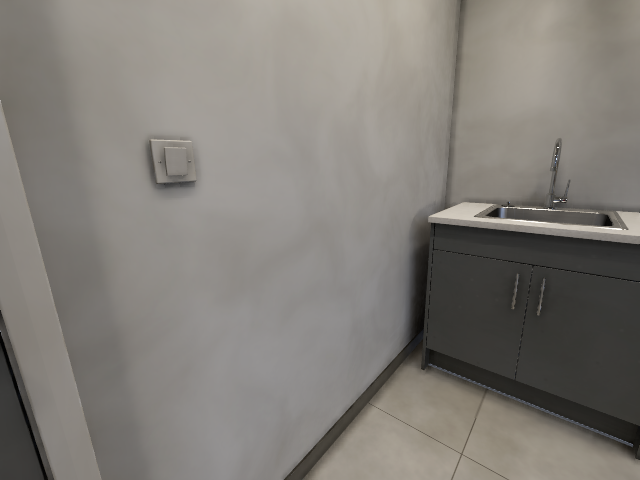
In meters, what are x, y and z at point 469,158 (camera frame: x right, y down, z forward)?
(0.938, -0.511, 1.892)

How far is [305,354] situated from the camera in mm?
1083

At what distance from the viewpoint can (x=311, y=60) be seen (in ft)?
2.959

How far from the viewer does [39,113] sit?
18.50 inches

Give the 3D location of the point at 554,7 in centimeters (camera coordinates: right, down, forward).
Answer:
(117.3, -116.3, 150.8)

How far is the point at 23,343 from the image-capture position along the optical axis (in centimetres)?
40.5

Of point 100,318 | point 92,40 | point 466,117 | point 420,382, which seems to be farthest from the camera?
point 466,117

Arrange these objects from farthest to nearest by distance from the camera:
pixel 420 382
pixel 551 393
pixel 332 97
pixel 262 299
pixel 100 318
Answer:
pixel 420 382 → pixel 551 393 → pixel 332 97 → pixel 262 299 → pixel 100 318

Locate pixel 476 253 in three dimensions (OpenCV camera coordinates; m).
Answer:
(0.745, 0.064, 1.435)

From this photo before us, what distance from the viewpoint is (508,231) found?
4.367 feet

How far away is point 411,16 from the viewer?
1.331 metres

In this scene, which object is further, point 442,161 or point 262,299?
point 442,161

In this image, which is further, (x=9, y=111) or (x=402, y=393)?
(x=402, y=393)

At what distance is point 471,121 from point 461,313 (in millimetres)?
1159

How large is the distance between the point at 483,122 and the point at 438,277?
99.4cm

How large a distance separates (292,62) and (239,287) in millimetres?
643

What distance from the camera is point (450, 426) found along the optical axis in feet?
4.525

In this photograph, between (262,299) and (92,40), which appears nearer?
(92,40)

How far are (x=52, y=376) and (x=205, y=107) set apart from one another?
56.2cm

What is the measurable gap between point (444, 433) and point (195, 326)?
124.1 centimetres

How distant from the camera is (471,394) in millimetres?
1563

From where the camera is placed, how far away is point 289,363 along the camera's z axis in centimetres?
102.2

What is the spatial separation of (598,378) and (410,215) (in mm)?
1034
